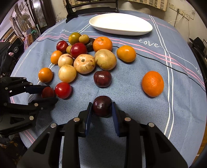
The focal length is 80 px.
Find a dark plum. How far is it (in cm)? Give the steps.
Position in the image: (102, 108)
Opposite edges: (102, 117), (102, 95)
Span in pixels = 117 − 95 = 22 px
Actual span ≈ 3.2 cm
Distance = focal length × actual span / span in pixels = 80 × 3.2 / 22 = 11.6 cm
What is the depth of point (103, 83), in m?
0.13
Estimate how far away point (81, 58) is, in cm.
15.1
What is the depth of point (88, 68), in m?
0.15
